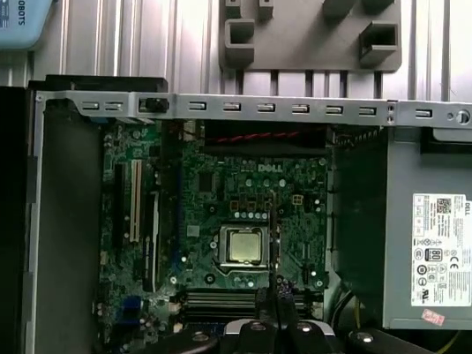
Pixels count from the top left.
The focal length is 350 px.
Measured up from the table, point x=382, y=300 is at 15 cm.
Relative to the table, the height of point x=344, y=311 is 0 cm.
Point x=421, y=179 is 15 cm above the table.
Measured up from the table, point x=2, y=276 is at 17 cm.
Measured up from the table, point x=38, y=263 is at 16 cm.
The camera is 39 cm above the table.
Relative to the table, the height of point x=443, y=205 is 15 cm.
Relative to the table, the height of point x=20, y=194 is 17 cm.
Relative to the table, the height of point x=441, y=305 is 15 cm.
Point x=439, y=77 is 0 cm above the table.
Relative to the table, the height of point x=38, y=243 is 16 cm.
